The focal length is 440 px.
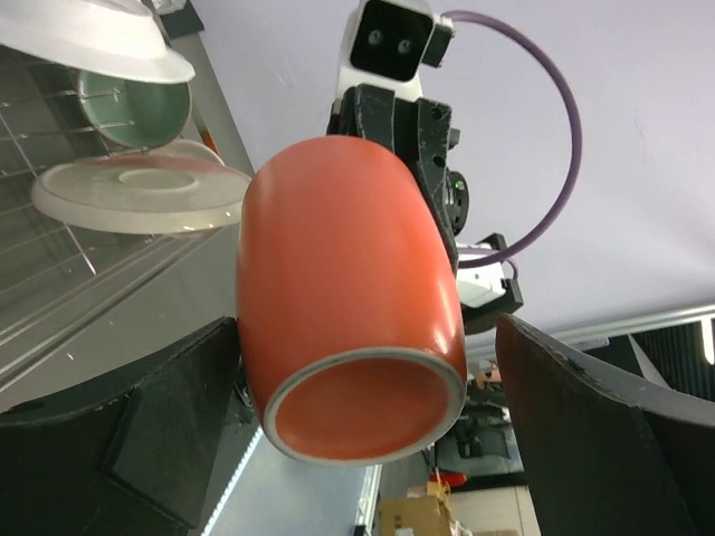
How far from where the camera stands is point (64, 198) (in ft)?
1.164

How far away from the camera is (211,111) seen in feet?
2.642

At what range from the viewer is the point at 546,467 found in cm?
10.5

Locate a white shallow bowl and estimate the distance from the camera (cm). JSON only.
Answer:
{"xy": [91, 40], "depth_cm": 35.6}

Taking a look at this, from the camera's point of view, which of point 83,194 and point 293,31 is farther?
point 293,31

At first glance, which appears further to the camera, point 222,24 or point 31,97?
point 222,24

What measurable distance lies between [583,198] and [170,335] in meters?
0.776

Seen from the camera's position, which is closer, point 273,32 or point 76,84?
point 76,84

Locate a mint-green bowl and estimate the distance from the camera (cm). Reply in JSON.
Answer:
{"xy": [134, 106], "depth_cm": 50.5}

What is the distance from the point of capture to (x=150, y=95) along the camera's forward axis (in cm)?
50.5

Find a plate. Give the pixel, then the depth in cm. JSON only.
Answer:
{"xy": [140, 195], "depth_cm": 38.2}

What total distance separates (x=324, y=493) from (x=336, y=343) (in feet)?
2.825

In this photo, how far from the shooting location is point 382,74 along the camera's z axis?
0.262 meters

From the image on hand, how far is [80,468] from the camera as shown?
6.8 cm

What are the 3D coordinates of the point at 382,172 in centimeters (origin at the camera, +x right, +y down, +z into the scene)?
(0.7, -3.4, 15.4)

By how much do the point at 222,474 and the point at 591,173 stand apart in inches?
32.21

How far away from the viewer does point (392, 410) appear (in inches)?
5.72

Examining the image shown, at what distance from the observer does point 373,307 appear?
0.117 metres

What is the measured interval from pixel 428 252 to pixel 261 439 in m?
0.658

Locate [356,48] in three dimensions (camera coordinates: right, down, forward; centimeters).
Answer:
(-0.4, -12.8, 25.2)
